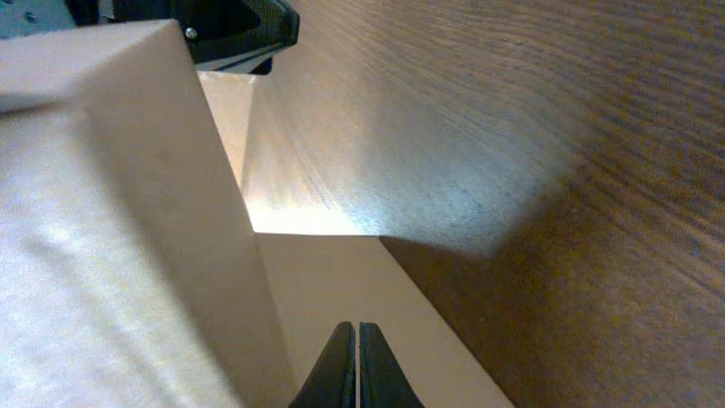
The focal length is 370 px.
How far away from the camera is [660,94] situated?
12.5cm

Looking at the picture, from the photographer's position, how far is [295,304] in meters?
0.209

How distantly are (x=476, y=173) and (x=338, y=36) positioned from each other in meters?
0.284

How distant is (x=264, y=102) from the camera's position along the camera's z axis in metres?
0.794

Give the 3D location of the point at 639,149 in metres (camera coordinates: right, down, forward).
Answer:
(0.100, -0.019, 0.130)

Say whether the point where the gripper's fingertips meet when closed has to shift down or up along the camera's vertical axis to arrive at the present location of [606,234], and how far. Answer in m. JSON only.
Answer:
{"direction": "up", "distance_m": 0.023}

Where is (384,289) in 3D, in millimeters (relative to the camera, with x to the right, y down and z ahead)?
(17, 57, 241)

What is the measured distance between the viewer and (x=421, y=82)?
0.843 ft

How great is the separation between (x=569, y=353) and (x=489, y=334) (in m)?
0.044

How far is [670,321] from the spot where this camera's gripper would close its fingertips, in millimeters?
106

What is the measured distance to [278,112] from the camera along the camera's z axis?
0.661 m

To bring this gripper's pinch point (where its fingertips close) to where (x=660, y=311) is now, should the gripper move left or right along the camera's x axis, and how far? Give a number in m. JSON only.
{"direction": "right", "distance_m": 0.102}

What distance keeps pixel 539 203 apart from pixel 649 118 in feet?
0.173

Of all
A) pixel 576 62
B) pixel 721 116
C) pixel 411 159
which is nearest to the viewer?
pixel 721 116

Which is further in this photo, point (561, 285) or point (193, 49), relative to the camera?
point (193, 49)

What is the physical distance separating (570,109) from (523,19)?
0.185 feet

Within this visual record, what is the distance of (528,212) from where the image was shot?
0.562ft

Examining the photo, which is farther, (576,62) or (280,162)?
(280,162)

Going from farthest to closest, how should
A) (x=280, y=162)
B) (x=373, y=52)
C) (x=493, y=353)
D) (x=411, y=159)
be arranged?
(x=280, y=162), (x=373, y=52), (x=411, y=159), (x=493, y=353)

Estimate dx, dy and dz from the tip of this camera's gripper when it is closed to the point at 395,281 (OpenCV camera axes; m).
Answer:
(0.025, 0.019, 0.156)

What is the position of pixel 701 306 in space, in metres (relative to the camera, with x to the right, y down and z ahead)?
(0.106, 0.032, 0.113)

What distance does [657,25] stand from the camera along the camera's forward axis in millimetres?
127

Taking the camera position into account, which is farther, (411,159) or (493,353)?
(411,159)

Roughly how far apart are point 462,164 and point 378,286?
0.311ft

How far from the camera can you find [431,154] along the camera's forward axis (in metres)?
0.243

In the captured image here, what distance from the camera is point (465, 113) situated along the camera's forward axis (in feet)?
0.705

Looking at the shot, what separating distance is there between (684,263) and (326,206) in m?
0.328
